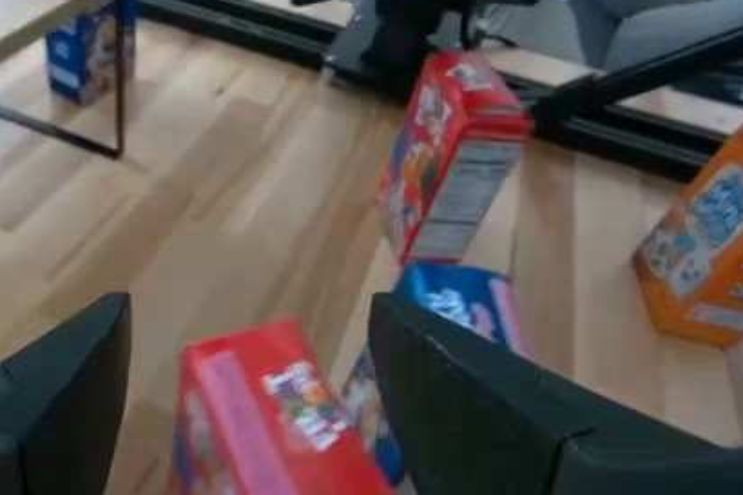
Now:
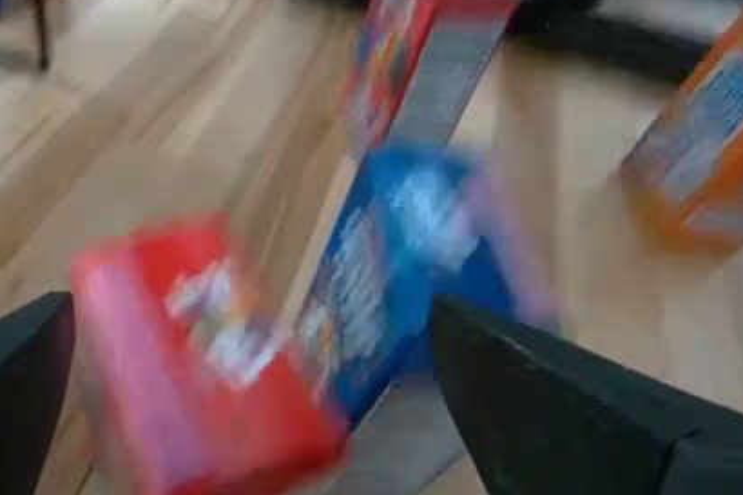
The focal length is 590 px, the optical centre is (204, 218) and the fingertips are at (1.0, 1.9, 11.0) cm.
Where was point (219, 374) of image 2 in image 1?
[304, 441]
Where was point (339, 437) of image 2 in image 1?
[389, 491]
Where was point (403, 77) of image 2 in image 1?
[433, 183]
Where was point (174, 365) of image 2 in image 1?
[271, 434]
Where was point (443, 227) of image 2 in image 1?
[473, 325]
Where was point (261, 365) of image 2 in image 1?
[334, 436]
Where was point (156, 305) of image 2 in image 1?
[254, 387]
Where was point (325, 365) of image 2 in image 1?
[371, 430]
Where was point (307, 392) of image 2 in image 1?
[366, 457]
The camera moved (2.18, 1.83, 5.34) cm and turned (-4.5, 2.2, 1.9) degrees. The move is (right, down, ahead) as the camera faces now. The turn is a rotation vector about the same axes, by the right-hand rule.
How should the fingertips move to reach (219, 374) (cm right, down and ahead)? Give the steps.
In image 1: (304, 441)
Lens distortion: small
Corrected for the turn = (304, 441) rotated by (4.5, -2.2, -1.9) degrees = (285, 385)
Parallax in x = 285 - 219 = 66 px
Pixels from centre = 285 - 204 = 81 px
Depth = (focal length × move right - pixels from centre × move ahead) / parallax = (590 × 2.18 - 81 × 5.34) / 66 = (1286.2 - 432.54) / 66 = 853.66 / 66 = 12.9 cm
Right of the camera = (x - centre x) × depth / focal length = (219 - 204) × 12.9 / 590 = 0.3 cm
Down from the camera = (y - centre y) × depth / focal length = (374 - 218) × 12.9 / 590 = 3.4 cm
Offset = (right, down, depth) - fingertips = (0.3, 3.4, 12.9) - (1.0, 1.9, 11.0) = (-0.7, 1.5, 1.9) cm
Between the fingers? no
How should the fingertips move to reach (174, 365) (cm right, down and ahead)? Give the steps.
In image 1: (271, 434)
Lens distortion: small
Corrected for the turn = (271, 434) rotated by (4.5, -2.2, -1.9) degrees = (253, 380)
Parallax in x = 253 - 174 = 79 px
Pixels from centre = 253 - 204 = 49 px
Depth = (focal length × move right - pixels from centre × move ahead) / parallax = (590 × 2.18 - 49 × 5.34) / 79 = (1286.2 - 261.66) / 79 = 1024.54 / 79 = 13.0 cm
Right of the camera = (x - centre x) × depth / focal length = (174 - 204) × 13.0 / 590 = -0.7 cm
Down from the camera = (y - centre y) × depth / focal length = (365 - 218) × 13.0 / 590 = 3.2 cm
Offset = (right, down, depth) - fingertips = (-0.7, 3.2, 13.0) - (1.0, 1.9, 11.0) = (-1.7, 1.3, 2.0) cm
Between the fingers? no
